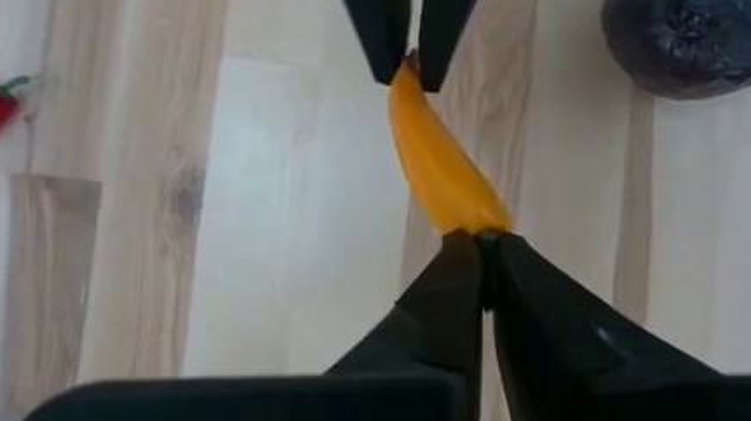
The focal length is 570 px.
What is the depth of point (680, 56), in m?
0.194
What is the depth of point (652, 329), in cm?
23.8
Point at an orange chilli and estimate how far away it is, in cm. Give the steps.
Location: (445, 173)
Endpoints: (406, 178), (458, 144)
Apparent span = √((458 - 406)² + (178 - 144)²) = 62 px
True span ≈ 1.3 cm
Distance from the camera = focal length · true span / apparent span = 570 · 1.3 / 62 = 12.0 cm
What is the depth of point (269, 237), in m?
0.238
